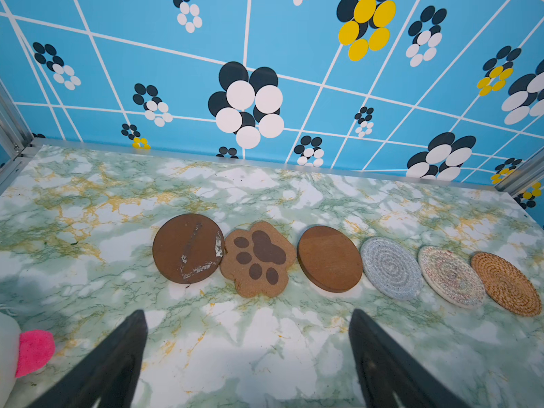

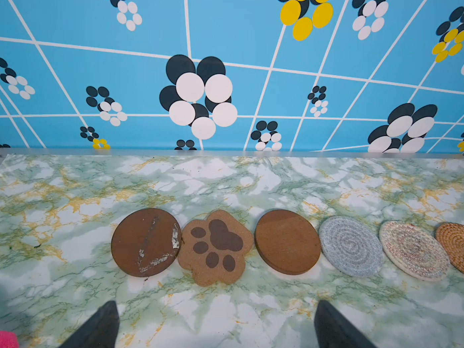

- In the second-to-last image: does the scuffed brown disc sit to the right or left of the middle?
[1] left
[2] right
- [1] left
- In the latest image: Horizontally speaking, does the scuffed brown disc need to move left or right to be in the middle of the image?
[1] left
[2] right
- [2] right
